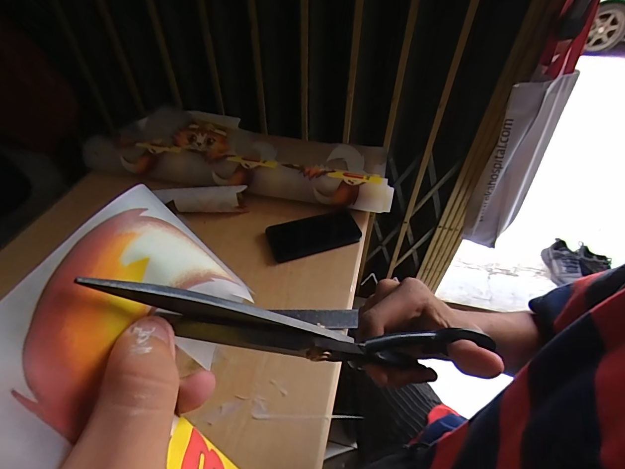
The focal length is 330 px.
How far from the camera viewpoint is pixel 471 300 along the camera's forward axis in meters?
1.379

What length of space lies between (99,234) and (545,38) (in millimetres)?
802

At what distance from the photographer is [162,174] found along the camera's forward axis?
2.106ft

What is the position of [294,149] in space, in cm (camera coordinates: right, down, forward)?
(-4.1, -19.2, 75.2)

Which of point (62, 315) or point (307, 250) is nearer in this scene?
point (62, 315)

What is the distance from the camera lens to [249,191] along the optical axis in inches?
24.32

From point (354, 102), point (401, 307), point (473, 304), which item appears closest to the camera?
point (401, 307)

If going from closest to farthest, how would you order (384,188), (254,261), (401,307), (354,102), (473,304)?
(401,307) → (254,261) → (384,188) → (354,102) → (473,304)

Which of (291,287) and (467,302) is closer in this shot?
(291,287)

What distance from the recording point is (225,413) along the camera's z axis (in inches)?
15.24

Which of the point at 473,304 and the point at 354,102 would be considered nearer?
the point at 354,102

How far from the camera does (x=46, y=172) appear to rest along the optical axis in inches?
37.76

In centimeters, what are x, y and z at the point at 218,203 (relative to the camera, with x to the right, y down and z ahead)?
(-16.4, -5.4, 58.7)

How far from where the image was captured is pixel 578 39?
57.2cm

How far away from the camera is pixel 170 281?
0.115m

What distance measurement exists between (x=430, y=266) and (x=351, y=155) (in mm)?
623

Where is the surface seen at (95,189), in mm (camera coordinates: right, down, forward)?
(-412, -86, 633)

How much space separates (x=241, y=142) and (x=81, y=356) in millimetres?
674

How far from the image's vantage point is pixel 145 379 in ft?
0.272

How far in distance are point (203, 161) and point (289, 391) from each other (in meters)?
0.425

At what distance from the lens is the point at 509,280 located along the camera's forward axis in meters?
1.456

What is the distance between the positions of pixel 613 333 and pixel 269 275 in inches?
15.72
